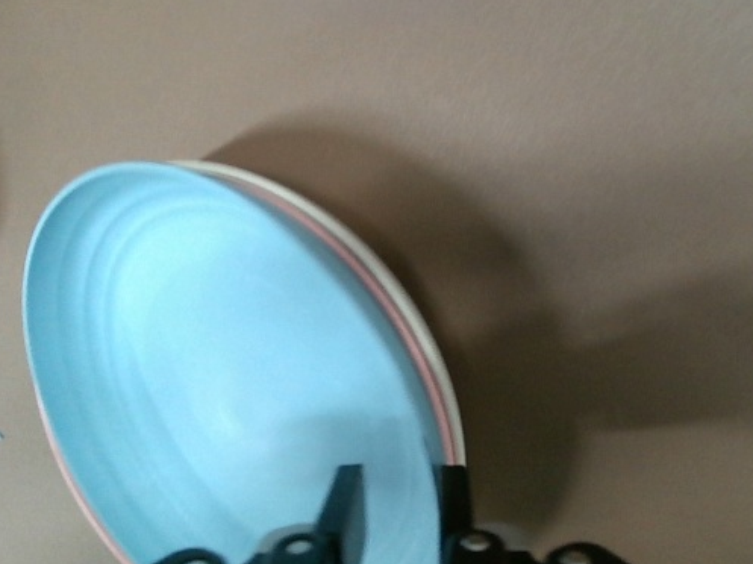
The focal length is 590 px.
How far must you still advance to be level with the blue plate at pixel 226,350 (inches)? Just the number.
2.3
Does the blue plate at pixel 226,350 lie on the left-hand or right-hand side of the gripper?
left
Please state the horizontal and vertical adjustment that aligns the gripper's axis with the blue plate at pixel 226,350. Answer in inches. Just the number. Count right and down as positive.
[-2.7, -1.1]
